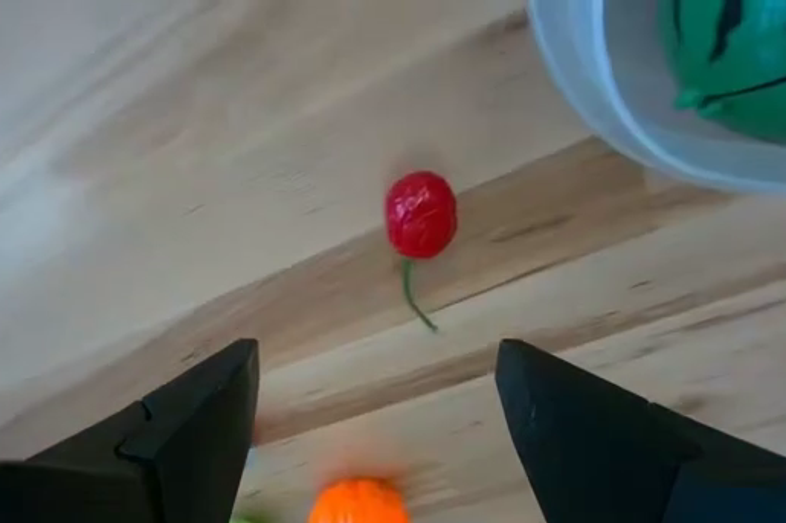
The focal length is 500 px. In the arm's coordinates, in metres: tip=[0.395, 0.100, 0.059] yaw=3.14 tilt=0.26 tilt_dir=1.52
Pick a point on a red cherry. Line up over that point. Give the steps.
Red cherry: at (420, 215)
Going straight down, the gripper lands at: (377, 218)
Gap right in the image: about 0.012 m
Gap up in the image: about 0.010 m
Image right, in the arm's axes = (cos(yaw), sin(yaw)) = (cos(3.14), sin(3.14)) = (-1.000, 0.002)
Image up, in the arm's axes = (-sin(yaw), cos(yaw)) = (-0.002, -1.000)
Move = gap right * image right + gap up * image up = 0.012 * (-1.000, 0.002) + 0.010 * (-0.002, -1.000) = (-0.012, -0.010) m
Target = tip + move = (0.395, 0.100) + (-0.012, -0.010) = (0.383, 0.090) m
Distance to move = sqrt((-0.012)^2 + (-0.010)^2) = 0.016 m
Lined up before the move (within 0.02 m)? 0.016 < 0.02, so yes
